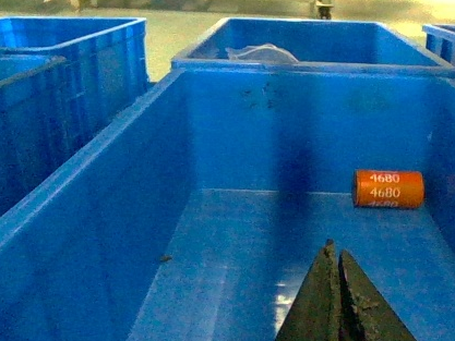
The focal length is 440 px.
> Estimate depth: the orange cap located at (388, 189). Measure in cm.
The orange cap located at (388, 189) sits about 51.9cm away.
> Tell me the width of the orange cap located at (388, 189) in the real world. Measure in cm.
Probably around 4.3cm.
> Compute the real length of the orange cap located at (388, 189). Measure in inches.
I'd put the orange cap located at (388, 189) at 3.3in.
